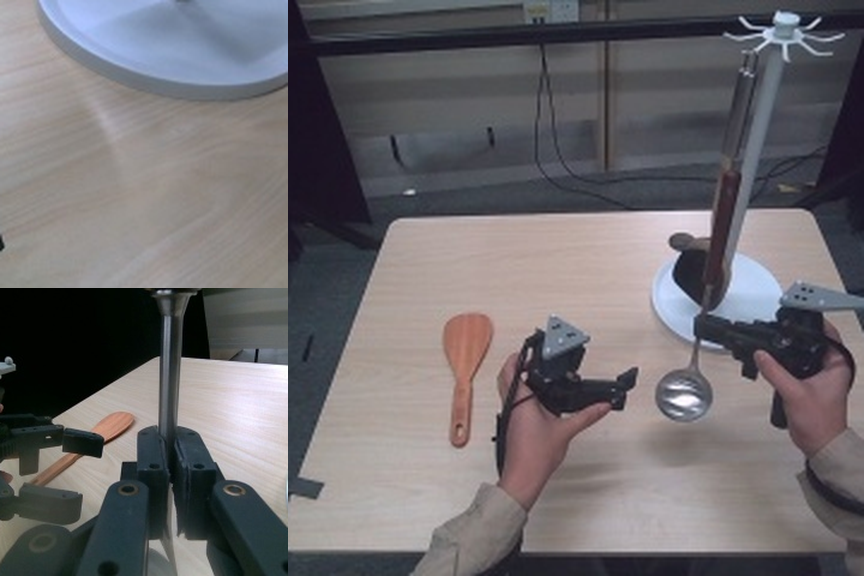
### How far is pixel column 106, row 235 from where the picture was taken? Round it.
The camera is 20 centimeters from pixel column 106, row 235.

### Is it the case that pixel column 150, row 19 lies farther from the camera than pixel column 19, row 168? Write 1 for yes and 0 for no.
1

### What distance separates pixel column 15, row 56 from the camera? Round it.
Estimated at 27 centimeters.

